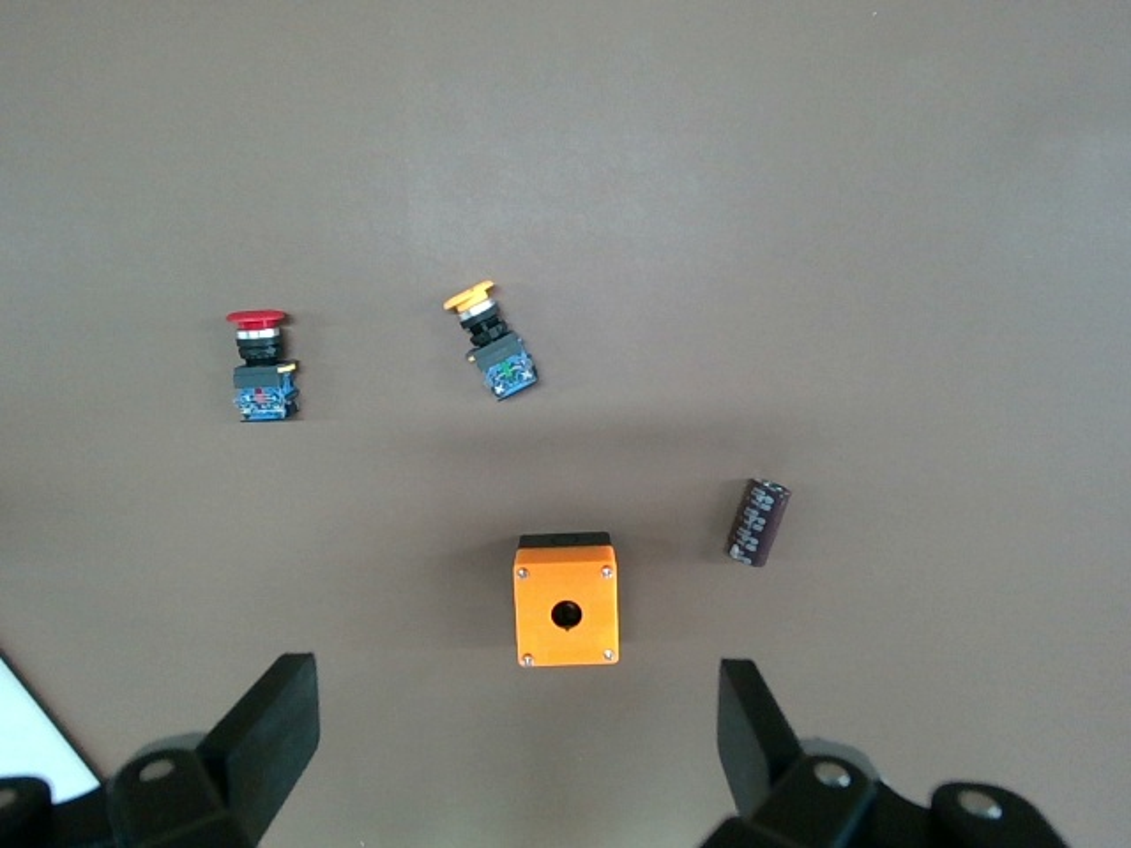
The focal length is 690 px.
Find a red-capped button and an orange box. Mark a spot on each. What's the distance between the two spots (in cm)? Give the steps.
Red-capped button: at (253, 318), depth ≈ 47.5 cm
Orange box: at (568, 626), depth ≈ 48.5 cm
Difference in the image plane ≈ 30.9 cm
Depth difference = 48.5 - 47.5 = 1.0 cm
Total distance = √(difference in the image plane² + depth difference²) = √(30.9² + 1.0²) = 30.9 cm
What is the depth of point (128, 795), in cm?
10.0
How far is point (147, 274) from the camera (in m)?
0.494
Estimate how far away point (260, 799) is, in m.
0.122
